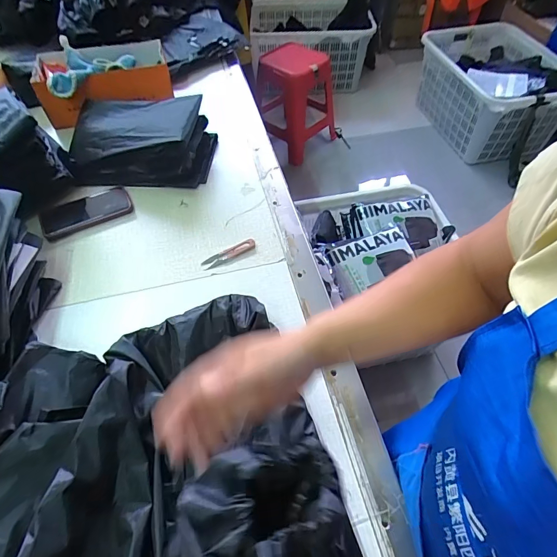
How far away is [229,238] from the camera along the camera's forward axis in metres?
0.714

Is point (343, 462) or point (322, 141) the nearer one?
point (343, 462)

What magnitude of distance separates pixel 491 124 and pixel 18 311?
2551mm

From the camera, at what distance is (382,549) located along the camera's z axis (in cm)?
42.7

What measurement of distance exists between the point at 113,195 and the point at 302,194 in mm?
1971

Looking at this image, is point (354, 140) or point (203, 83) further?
point (354, 140)

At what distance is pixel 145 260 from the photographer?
67.7cm

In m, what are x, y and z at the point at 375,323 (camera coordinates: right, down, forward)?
(0.094, 0.044, 0.370)

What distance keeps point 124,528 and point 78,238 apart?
1.664ft

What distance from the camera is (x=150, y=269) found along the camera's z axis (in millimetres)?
665

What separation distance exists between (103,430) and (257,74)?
2.524 meters

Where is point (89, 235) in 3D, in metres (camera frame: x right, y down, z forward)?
(-0.360, -0.083, 0.723)

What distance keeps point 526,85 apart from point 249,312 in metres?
2.652

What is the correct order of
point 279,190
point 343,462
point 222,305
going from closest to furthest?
point 343,462 → point 222,305 → point 279,190

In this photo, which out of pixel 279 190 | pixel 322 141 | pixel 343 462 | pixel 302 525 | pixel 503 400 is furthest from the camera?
pixel 322 141

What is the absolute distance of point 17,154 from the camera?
665 mm

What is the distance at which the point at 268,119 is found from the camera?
246.9cm

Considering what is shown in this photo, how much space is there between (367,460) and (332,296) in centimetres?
59.2

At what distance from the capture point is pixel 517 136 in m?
2.341

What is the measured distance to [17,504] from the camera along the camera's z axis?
16.29 inches

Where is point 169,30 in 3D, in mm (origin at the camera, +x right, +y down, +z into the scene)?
(-354, -804, 1229)

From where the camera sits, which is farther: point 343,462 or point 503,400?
point 343,462

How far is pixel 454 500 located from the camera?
1.074 ft
